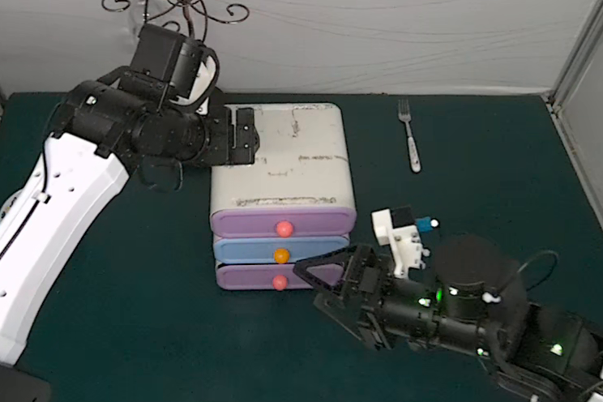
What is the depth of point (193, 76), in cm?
59.4
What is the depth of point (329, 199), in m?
0.797
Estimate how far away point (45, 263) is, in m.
0.456
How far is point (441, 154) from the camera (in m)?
1.143
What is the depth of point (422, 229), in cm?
65.9
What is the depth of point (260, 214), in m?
0.797
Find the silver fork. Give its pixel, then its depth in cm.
(402, 106), 121.8 cm
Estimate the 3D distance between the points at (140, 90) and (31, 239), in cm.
17.4
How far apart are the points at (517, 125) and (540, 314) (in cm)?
74.2
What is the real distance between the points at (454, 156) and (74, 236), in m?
0.838
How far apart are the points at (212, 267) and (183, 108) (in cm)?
36.6
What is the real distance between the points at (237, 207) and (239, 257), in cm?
12.2
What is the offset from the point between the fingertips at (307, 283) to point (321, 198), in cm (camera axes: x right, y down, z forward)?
2.9, -8.7, 12.2
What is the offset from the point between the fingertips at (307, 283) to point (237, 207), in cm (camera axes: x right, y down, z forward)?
-8.4, -7.6, 12.0
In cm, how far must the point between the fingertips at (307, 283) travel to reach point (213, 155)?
18.1
